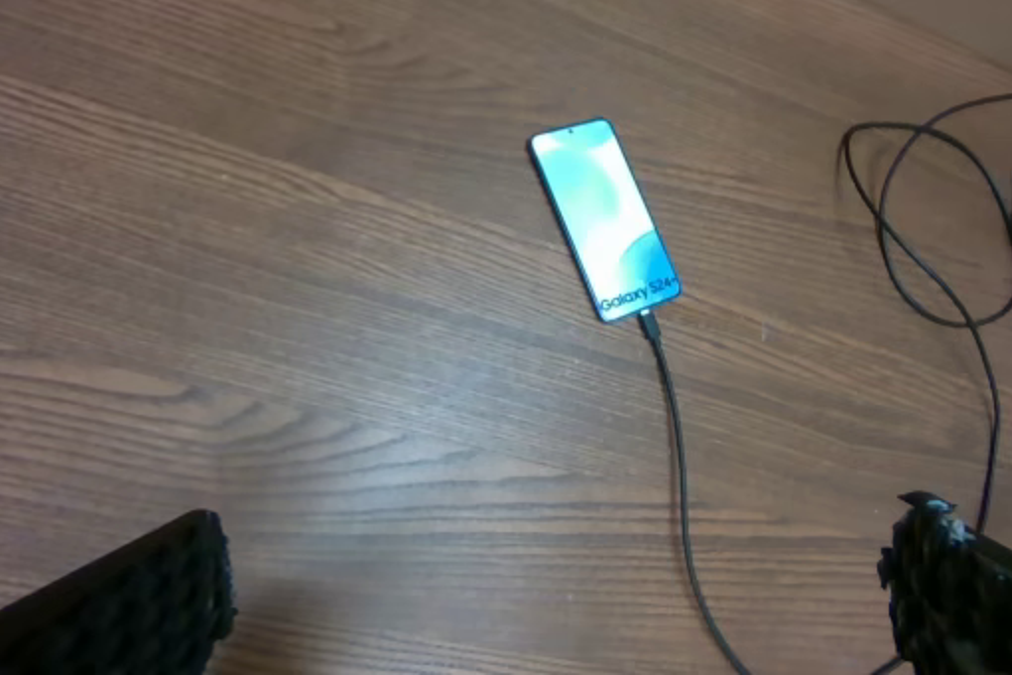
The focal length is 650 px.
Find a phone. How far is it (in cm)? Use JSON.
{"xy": [576, 155], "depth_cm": 50.5}
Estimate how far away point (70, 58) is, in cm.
41.4
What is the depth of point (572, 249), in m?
0.489
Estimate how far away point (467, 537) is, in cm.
42.6
